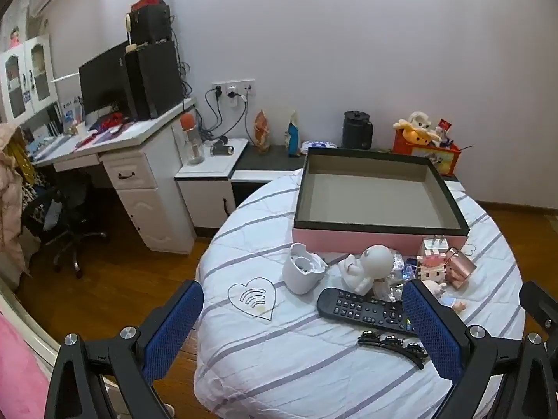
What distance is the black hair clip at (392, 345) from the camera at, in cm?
Estimated at 23.8 centimetres.
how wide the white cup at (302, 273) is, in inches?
1.9 inches wide.
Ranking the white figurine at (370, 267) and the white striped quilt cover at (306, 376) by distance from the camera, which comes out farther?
The white figurine is deeper.
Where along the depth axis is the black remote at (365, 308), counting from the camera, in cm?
It's roughly 27.6 centimetres from the lens.
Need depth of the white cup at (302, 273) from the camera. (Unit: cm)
The camera is 28.5 centimetres from the white cup at (302, 273).
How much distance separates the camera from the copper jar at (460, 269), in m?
It's roughly 0.283 metres from the lens.
